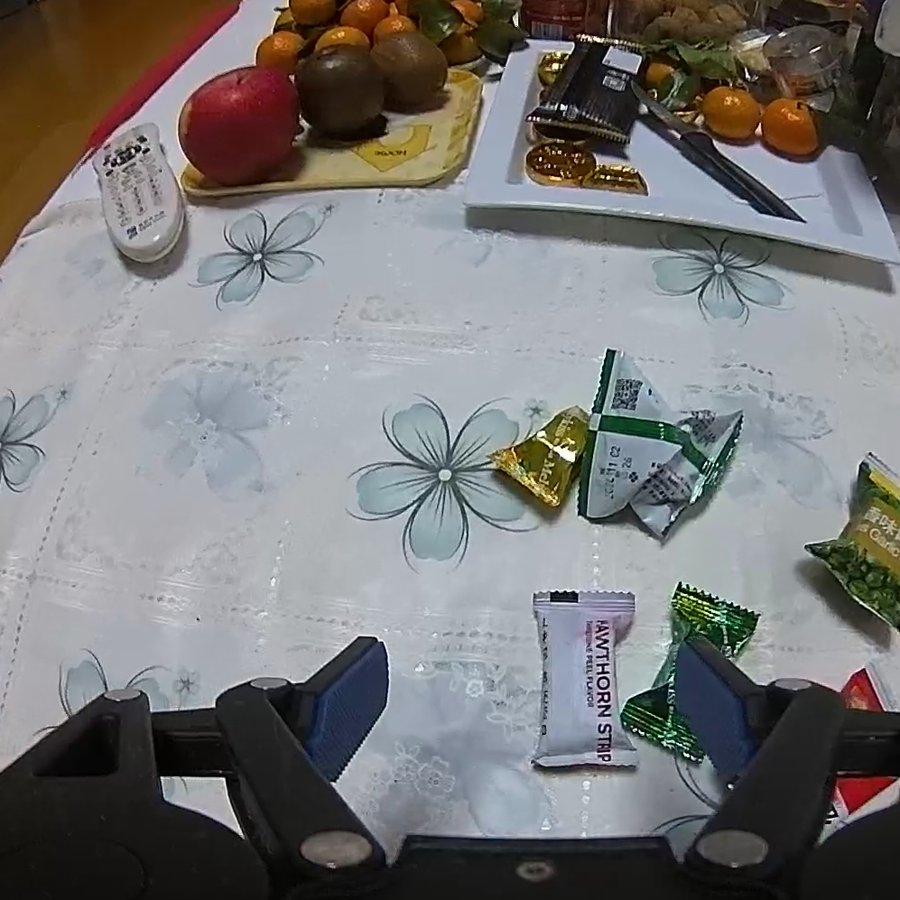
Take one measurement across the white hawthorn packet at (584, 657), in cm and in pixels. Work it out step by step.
Physical size ≈ 6.3 cm
Edges: (584, 591), (584, 765)
Size in pixels = 765 - 591 = 174 px
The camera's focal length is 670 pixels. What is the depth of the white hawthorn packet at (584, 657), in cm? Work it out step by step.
Distance = focal length * physical size / size in pixels = 670 * 6.3 / 174 = 24.3 cm
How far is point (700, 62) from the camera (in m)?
0.380
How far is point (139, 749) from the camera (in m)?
0.072
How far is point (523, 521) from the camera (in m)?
0.267
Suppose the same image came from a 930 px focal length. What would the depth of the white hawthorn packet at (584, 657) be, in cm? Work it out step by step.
Distance = focal length * physical size / size in pixels = 930 * 6.3 / 174 = 33.7 cm
